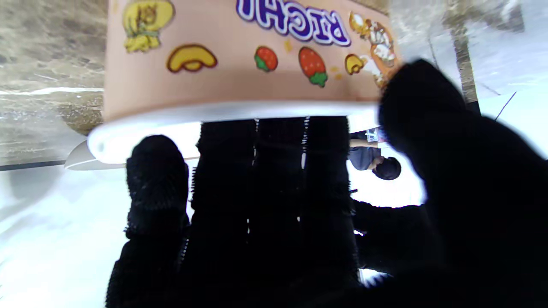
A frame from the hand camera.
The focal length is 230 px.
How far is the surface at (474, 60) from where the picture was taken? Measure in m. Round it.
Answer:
About 0.24m.
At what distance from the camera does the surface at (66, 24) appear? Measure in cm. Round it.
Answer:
About 9cm.
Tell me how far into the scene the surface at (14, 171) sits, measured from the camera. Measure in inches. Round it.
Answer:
About 19in.
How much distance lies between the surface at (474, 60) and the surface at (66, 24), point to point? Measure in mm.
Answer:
About 330mm.
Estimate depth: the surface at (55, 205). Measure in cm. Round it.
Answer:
About 51cm.
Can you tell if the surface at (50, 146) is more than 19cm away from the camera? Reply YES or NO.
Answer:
YES.
